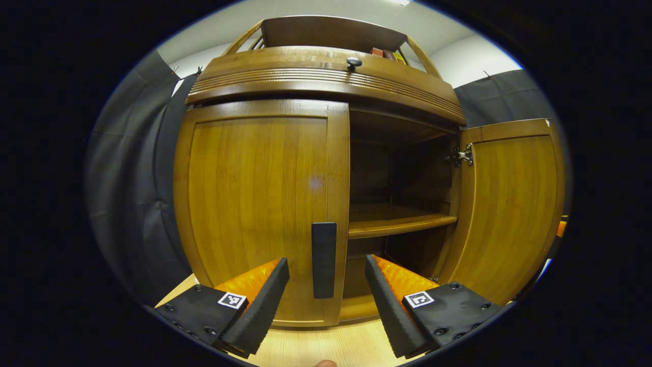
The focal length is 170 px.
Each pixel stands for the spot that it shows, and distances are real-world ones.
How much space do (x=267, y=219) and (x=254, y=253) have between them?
2.65 inches

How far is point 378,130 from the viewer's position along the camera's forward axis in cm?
35.8

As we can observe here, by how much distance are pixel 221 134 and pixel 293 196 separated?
0.150m

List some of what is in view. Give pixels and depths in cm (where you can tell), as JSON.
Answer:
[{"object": "round knob", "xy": [354, 62]}, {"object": "wooden shoe cabinet", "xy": [326, 81], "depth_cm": 20.0}, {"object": "shelf", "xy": [397, 221], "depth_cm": 28.8}, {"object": "dark vertical handle", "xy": [324, 260], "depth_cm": 20.7}]

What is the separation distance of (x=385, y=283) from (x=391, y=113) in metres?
0.271

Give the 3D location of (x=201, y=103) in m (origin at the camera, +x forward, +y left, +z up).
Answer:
(0.175, 0.200, 0.153)

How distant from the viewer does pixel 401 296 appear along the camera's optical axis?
0.070m

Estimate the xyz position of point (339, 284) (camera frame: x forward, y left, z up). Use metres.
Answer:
(0.225, -0.025, -0.185)

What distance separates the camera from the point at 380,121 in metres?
0.273

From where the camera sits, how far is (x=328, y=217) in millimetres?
226

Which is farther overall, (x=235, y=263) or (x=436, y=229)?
(x=436, y=229)

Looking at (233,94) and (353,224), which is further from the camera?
(353,224)

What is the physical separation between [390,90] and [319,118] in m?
0.142

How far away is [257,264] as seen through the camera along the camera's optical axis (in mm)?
215

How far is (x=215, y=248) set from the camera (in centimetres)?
20.1

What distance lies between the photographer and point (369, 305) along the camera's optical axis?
1.019 feet

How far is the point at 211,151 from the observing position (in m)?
0.192

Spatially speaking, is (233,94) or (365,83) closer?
(233,94)
